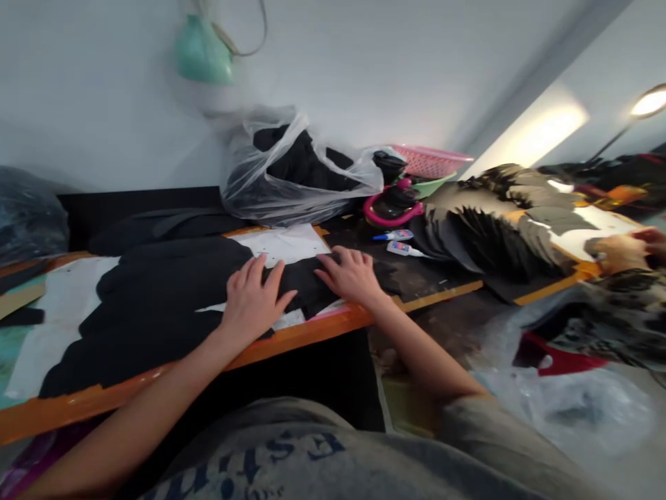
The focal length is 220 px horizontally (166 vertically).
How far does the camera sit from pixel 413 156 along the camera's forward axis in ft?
2.08

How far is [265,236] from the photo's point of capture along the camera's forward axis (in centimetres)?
51.8

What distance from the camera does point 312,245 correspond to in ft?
1.73

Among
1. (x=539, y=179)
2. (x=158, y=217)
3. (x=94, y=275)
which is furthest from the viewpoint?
(x=539, y=179)

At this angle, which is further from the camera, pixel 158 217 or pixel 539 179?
pixel 539 179

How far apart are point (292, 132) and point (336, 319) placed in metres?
0.42

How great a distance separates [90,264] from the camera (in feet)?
1.25

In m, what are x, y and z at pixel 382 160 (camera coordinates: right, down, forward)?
(0.118, -0.285, 0.536)

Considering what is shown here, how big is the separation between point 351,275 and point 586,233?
1017 mm

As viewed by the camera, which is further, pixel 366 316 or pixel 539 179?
pixel 539 179

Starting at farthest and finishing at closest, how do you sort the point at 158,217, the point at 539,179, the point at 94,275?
1. the point at 539,179
2. the point at 158,217
3. the point at 94,275

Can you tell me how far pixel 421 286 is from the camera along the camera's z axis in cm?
50.7

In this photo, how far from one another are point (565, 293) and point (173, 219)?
42.23 inches

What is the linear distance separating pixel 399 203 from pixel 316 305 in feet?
1.21

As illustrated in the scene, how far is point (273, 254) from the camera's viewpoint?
0.48 m

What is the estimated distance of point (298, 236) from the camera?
0.54 m

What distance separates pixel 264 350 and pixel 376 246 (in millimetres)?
391

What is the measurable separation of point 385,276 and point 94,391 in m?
0.52

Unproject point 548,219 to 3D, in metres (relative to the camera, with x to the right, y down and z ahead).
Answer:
(0.800, -0.151, 0.891)

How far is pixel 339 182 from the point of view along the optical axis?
520mm

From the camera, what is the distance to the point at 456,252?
0.56m

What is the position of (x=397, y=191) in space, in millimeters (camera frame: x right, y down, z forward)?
(153, -189, 542)
